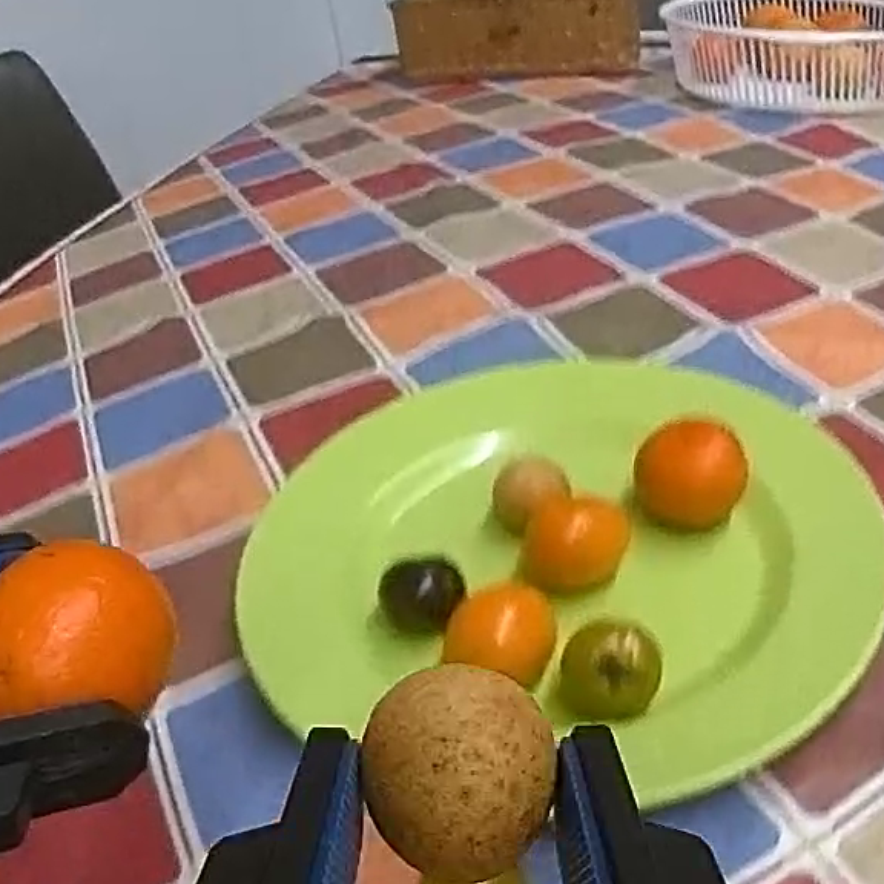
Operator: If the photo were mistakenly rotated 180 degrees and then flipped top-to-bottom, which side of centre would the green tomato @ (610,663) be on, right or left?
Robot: left
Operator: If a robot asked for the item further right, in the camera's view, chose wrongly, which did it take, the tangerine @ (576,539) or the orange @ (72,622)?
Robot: the orange
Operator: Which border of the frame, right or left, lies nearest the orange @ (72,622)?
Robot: left
